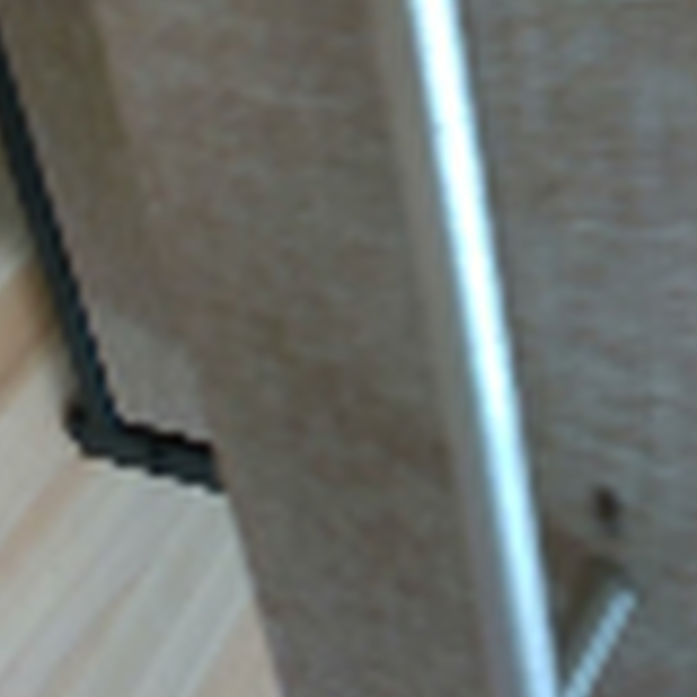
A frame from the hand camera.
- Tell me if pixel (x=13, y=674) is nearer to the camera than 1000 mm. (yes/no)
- yes
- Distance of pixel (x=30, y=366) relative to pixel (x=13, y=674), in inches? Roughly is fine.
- Straight line: 4 in.
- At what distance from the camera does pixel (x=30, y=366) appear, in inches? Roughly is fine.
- About 18 in from the camera.
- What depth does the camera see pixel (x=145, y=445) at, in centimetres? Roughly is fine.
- The camera is 44 cm from pixel (x=145, y=445).
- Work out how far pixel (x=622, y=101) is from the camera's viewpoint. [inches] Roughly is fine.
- 6 in.
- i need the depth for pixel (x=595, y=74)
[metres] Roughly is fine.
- The depth is 0.15 m.
